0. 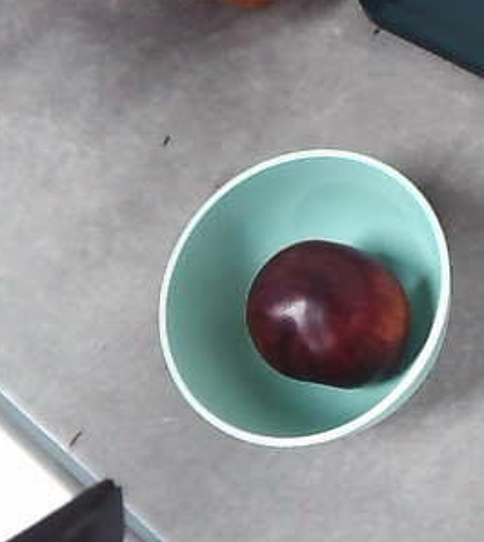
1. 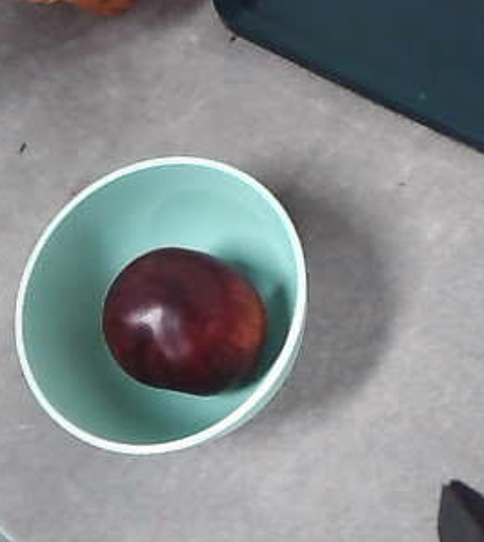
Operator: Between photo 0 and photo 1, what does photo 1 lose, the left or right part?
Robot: Left
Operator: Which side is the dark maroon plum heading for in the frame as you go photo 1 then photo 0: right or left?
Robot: Right
